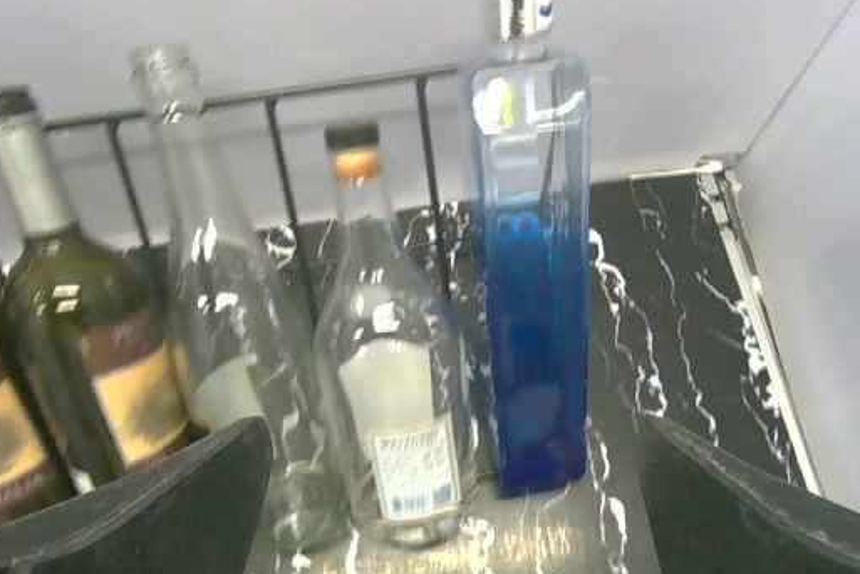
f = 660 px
1. Fingertips to the bottle at (530, 91), what's the distance? Report lengths in mm.
235 mm
2. Fingertips to the silver cap at (522, 10), what's the distance? Report lengths in mm.
245 mm
